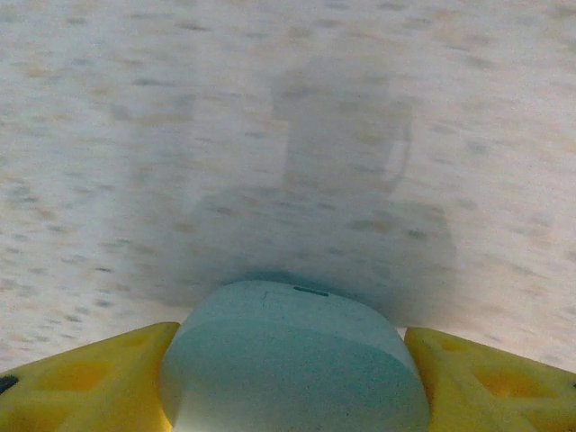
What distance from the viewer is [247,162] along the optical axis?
0.299 ft

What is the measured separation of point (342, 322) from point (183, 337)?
35mm

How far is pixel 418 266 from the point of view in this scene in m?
0.09

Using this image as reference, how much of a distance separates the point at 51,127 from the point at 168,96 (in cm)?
3.5

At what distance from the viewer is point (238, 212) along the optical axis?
95mm

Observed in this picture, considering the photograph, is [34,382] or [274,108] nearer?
[34,382]

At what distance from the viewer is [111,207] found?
9.8 centimetres

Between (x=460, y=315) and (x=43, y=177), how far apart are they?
0.12m

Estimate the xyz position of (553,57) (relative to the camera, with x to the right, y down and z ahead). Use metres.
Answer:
(0.059, -0.035, 0.078)

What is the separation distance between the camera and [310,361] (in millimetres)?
71

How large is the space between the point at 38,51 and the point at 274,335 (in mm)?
92

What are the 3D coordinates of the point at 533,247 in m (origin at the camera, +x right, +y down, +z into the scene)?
(0.063, 0.008, 0.090)

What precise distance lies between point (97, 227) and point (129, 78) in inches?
1.68

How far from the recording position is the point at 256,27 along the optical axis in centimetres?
8.2

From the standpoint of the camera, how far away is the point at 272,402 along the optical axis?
0.07m

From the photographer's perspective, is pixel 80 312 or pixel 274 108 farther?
pixel 80 312

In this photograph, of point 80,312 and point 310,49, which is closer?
point 310,49

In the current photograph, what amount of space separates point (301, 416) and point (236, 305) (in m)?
0.03

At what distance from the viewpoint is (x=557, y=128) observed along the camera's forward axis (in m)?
0.08

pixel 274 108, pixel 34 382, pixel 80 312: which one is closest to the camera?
pixel 34 382

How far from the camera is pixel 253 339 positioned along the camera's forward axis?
0.07 meters

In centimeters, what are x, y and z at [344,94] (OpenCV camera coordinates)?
(1.4, -2.9, 8.4)

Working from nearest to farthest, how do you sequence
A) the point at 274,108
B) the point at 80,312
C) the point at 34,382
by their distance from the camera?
the point at 34,382 < the point at 274,108 < the point at 80,312
